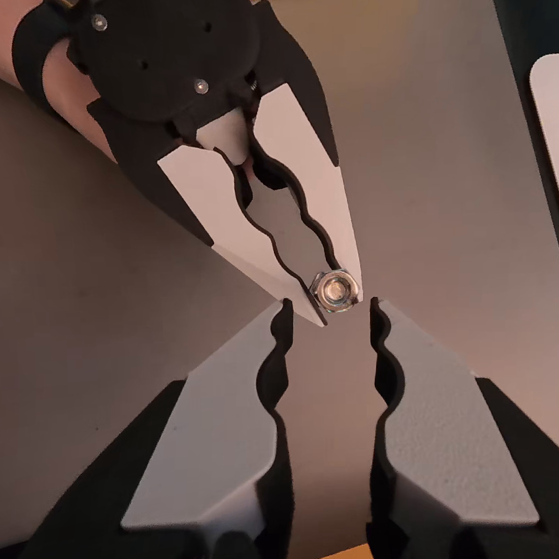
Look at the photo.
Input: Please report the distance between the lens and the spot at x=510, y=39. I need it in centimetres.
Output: 37
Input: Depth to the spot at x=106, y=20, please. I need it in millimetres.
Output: 178
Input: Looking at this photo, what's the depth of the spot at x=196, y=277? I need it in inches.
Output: 12
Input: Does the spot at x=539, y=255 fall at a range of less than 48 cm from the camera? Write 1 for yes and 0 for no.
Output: 1
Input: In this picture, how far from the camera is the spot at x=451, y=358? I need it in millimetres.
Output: 93
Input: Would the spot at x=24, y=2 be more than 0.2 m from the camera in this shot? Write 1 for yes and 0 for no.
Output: 1
